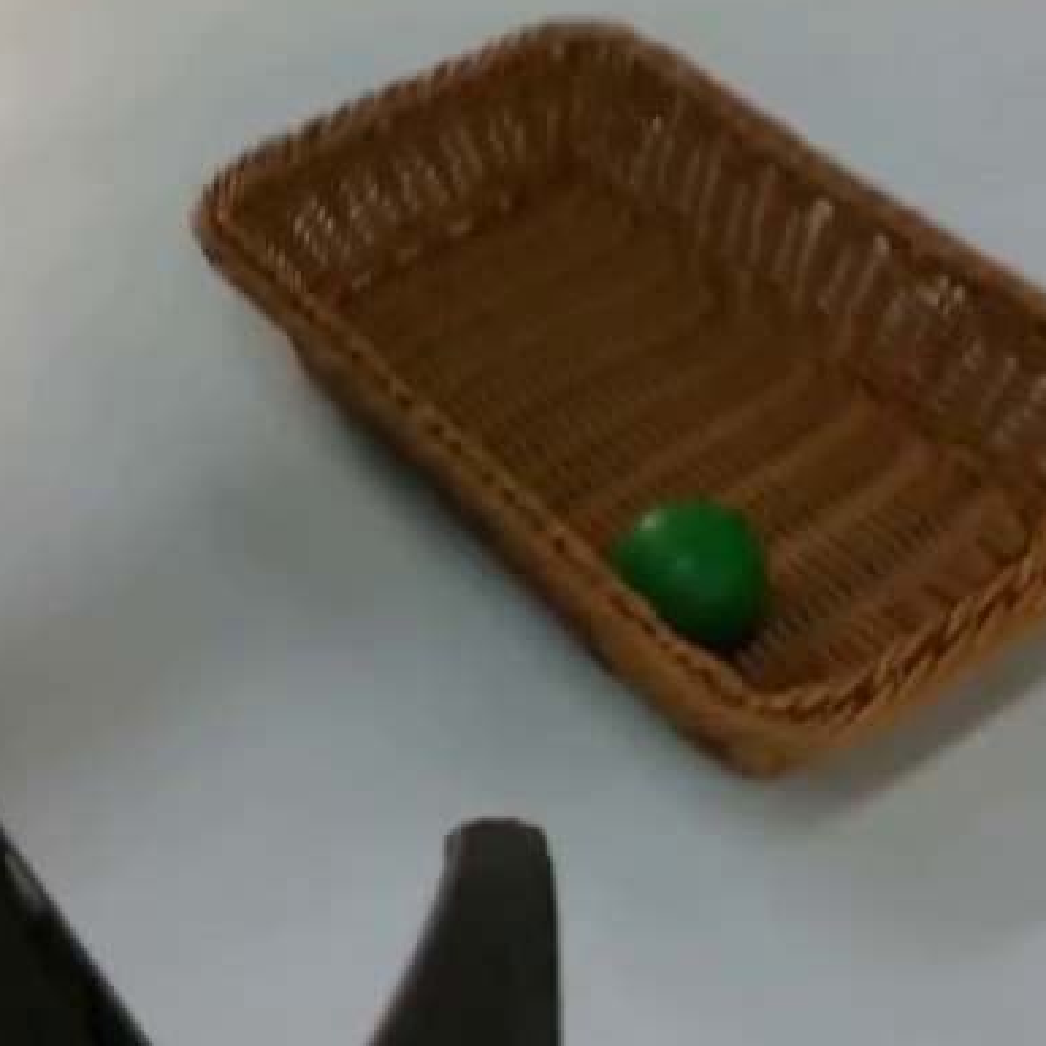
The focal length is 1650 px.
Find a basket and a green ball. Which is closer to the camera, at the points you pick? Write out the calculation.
Basket: at (554, 256), depth ~ 59.8 cm
Green ball: at (692, 554), depth ~ 43.9 cm
Comparison: 43.9 < 59.8
Closer to the camera: green ball
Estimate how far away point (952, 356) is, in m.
0.51
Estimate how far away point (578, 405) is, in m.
0.54
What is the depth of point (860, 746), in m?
0.46
